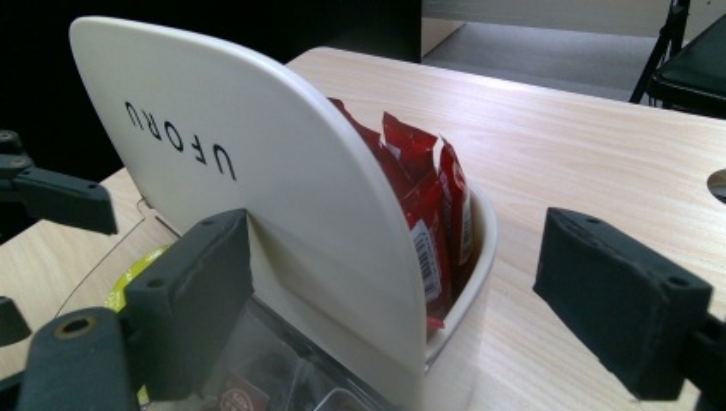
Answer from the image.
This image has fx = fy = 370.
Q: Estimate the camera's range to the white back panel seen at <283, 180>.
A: It's 7.9 cm away.
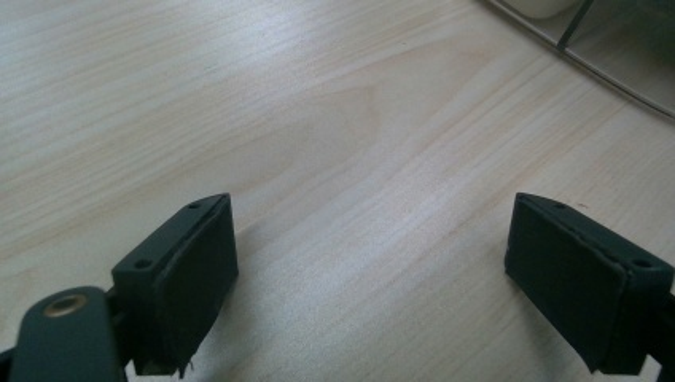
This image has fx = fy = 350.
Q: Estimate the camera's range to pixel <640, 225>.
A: It's 11.0 cm away.
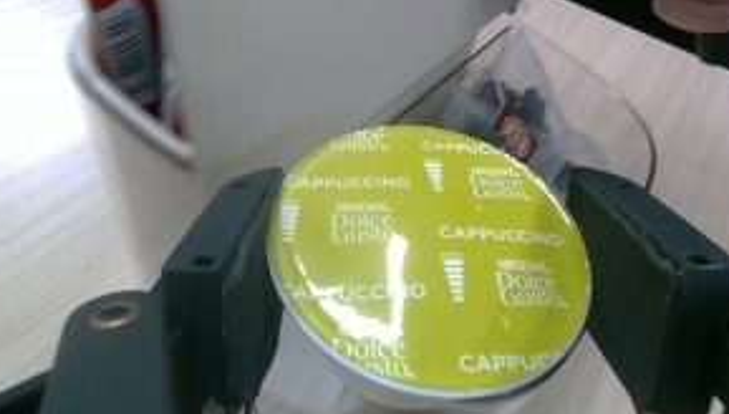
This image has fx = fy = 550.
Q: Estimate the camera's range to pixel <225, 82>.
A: It's 10.9 cm away.
